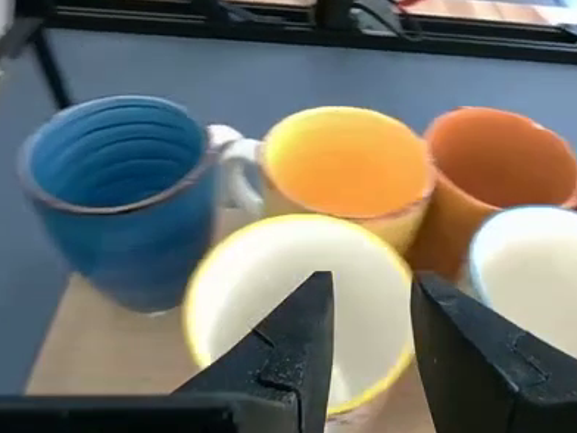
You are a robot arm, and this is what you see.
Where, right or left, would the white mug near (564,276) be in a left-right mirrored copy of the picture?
left
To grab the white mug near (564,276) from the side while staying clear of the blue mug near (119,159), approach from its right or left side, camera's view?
right
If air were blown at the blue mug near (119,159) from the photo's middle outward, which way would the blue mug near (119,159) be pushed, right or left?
left
